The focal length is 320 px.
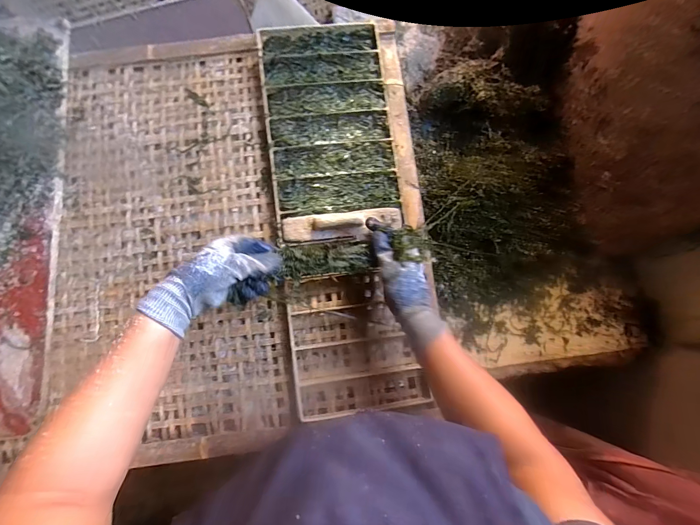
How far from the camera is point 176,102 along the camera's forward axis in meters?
0.64

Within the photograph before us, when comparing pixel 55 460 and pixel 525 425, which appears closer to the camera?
pixel 55 460

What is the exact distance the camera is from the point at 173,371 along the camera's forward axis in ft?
1.85

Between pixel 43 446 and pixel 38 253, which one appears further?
pixel 38 253

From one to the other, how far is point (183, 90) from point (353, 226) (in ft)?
1.48

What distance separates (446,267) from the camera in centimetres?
71.2

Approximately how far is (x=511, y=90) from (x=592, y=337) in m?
0.61

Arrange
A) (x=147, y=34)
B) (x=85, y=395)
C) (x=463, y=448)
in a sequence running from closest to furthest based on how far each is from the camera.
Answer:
(x=463, y=448) → (x=85, y=395) → (x=147, y=34)

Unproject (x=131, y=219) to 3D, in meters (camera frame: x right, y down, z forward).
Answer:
(-0.407, -0.079, 0.595)

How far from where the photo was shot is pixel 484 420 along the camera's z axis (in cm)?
37.7

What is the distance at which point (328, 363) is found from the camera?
1.895 ft

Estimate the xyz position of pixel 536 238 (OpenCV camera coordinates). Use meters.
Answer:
(0.418, -0.054, 0.713)

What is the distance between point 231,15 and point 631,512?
135.7 cm

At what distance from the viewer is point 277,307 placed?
57.0 cm

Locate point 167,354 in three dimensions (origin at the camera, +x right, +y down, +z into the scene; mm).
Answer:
(-209, 105, 364)

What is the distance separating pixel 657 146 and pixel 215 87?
32.99 inches

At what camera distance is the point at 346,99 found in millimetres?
613

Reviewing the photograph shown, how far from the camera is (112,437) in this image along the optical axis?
0.30m

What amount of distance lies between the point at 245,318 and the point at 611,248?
2.486 feet

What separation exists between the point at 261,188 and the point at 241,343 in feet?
0.94

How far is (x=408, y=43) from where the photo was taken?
3.030 ft

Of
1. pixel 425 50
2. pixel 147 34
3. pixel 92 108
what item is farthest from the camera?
pixel 425 50

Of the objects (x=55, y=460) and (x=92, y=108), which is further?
(x=92, y=108)
